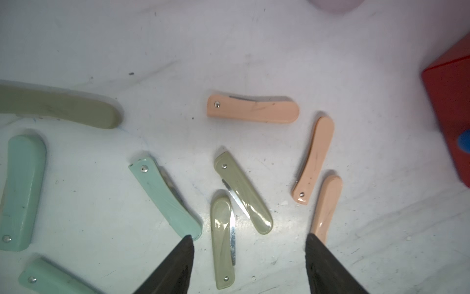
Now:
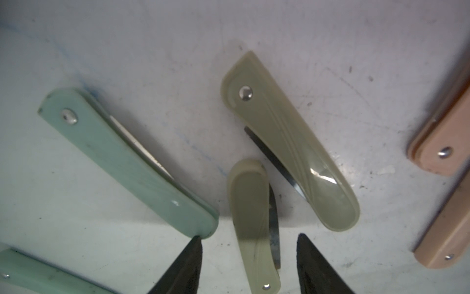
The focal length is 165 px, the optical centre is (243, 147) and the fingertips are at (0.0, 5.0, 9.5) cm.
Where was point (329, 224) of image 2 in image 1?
[260, 230]
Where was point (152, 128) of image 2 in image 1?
[177, 177]
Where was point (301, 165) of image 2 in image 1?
[246, 199]
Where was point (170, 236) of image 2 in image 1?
[169, 243]
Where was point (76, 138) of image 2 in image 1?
[142, 179]
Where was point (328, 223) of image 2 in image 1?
[259, 229]
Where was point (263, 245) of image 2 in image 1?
[226, 245]
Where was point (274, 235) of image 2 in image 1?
[232, 240]
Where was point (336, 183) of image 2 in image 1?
[261, 208]
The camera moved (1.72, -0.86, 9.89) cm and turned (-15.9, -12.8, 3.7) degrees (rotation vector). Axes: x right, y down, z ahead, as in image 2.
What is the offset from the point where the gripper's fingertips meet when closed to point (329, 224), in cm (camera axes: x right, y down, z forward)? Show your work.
Match in image 1: (260, 230)
Lens distortion: small, but non-square pixels can throw off triangulation
Estimated depth ≈ 9.3 cm
Right of the camera ≈ 4.9 cm
Down from the camera ≈ 4.0 cm
From the fingertips = (right, down, depth) − fingertips = (4.9, 4.0, 9.3) − (0.0, 5.0, 9.5) = (4.9, -1.0, -0.2) cm
Is that point where the fingertips would close? maybe
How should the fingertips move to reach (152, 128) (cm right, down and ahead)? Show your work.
Match in image 1: (177, 177)
Lens distortion: small
With the camera's turn undone = (177, 177) rotated by (15.9, 12.8, -3.7) degrees = (218, 133)
Shift in x = 218 − 152 = 66 px
Pixels from centre = 218 − 243 = -25 px
Depth = (focal length × move right − pixels from centre × move ahead) / shift = (165 × 1.72 − (-25) × 9.89) / 66 = (283.8 − (-247.25)) / 66 = 531.05 / 66 = 8.0 cm
Right of the camera = (x − centre x) × depth / focal length = (152 − 243) × 8.0 / 165 = -4.4 cm
Down from the camera = (y − centre y) × depth / focal length = (128 − 147) × 8.0 / 165 = -0.9 cm
From the fingertips = (right, down, depth) − fingertips = (-4.4, -0.9, 8.0) − (0.0, 5.0, 9.5) = (-4.4, -5.9, -1.5) cm
Is that point where the fingertips would close? no
